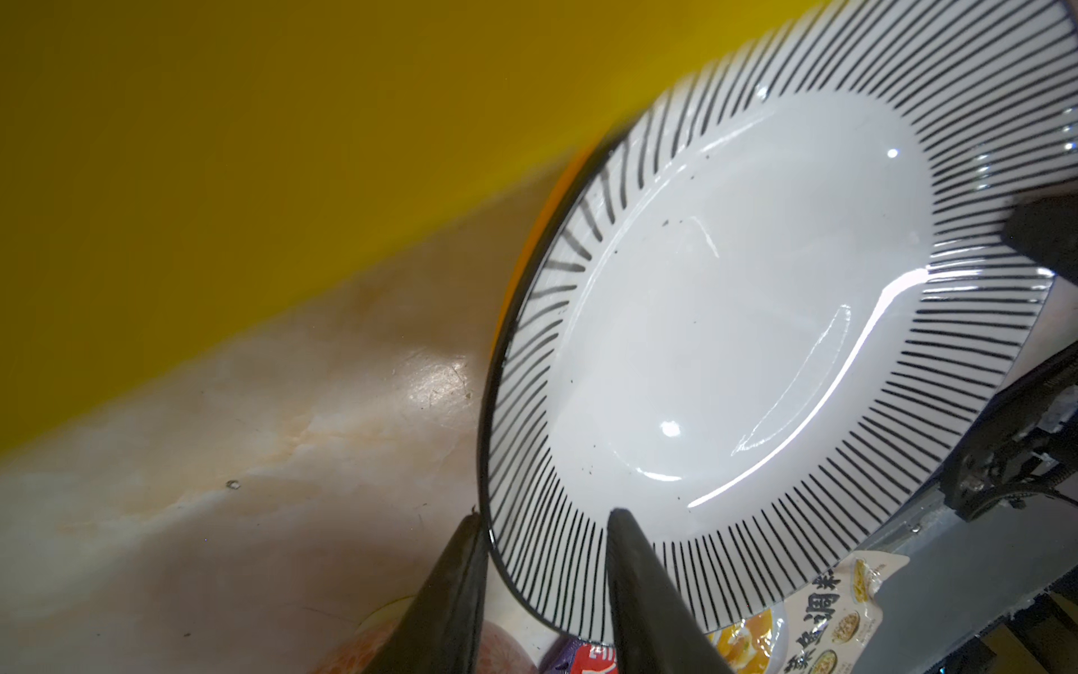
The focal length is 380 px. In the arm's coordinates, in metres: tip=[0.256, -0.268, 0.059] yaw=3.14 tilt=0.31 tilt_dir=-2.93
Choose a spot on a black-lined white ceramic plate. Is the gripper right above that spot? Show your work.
Black-lined white ceramic plate: at (776, 305)
Where the gripper would land: (524, 491)
Offset right in the image: about 0.098 m
Offset up in the image: about 0.037 m
Image right, in the arm's axes = (cos(yaw), sin(yaw)) = (cos(3.14), sin(3.14)) = (-1.000, 0.002)
Image up, in the arm's axes = (-sin(yaw), cos(yaw)) = (-0.002, -1.000)
Move = offset right * image right + offset up * image up = 0.098 * (-1.000, 0.002) + 0.037 * (-0.002, -1.000) = (-0.098, -0.037) m
New position = tip + move = (0.256, -0.268) + (-0.098, -0.037) = (0.158, -0.305) m
Distance to move = sqrt((-0.098)^2 + (-0.037)^2) = 0.105 m
Lined up (within 0.02 m)? 0.105 >= 0.02, so no
